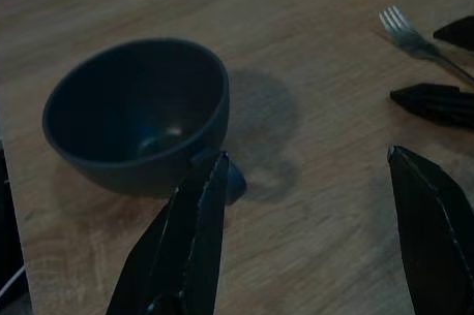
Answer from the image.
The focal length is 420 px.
In the wrist camera image, does the fork at pixel (401, 32) need to be moved right or left to be at the dark round bowl at pixel (131, 115)?
left
On screen, relative to the fork at pixel (401, 32), is the dark round bowl at pixel (131, 115) up or down?
down
The gripper's maximum opening is 24 cm. Is the dark round bowl at pixel (131, 115) narrow enough to go between the fingers?
yes
